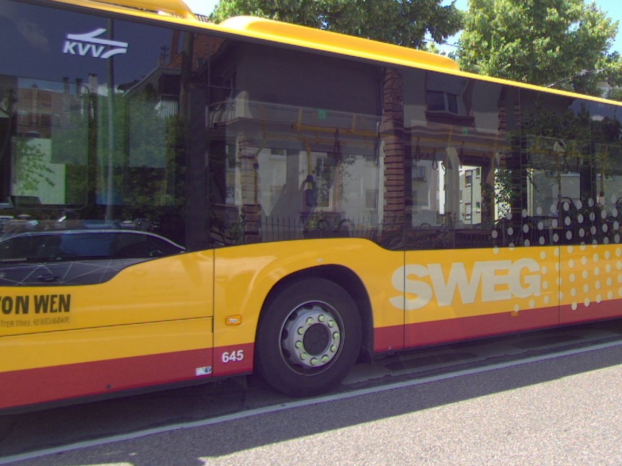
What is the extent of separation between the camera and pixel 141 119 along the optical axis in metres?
3.78

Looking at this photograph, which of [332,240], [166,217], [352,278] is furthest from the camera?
[352,278]

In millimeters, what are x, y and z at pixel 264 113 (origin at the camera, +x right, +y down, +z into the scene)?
(-535, -1337, 6209)

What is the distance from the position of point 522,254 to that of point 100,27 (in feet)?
14.1

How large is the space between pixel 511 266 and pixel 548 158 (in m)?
4.46

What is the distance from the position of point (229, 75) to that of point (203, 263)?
1.39 metres

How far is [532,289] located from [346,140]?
3024 millimetres

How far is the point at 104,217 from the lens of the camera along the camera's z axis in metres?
3.95

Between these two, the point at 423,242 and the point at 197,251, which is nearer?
the point at 197,251

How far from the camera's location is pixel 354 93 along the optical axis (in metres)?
4.55

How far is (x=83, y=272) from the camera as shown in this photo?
3.55 m

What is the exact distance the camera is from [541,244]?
18.2 ft

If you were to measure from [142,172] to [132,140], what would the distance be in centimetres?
75

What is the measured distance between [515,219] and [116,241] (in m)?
3.90

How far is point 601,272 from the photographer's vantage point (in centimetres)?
597

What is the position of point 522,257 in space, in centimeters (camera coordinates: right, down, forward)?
(221, 25, 541)

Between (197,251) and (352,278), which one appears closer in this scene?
(197,251)

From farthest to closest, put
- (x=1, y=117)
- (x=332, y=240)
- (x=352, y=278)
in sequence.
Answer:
(x=1, y=117) > (x=352, y=278) > (x=332, y=240)

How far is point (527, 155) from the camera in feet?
28.5

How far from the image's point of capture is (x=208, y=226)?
395 centimetres

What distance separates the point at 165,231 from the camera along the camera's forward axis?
3816 millimetres

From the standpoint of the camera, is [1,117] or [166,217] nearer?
[166,217]

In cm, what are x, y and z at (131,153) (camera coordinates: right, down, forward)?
(-125, -54, 388)
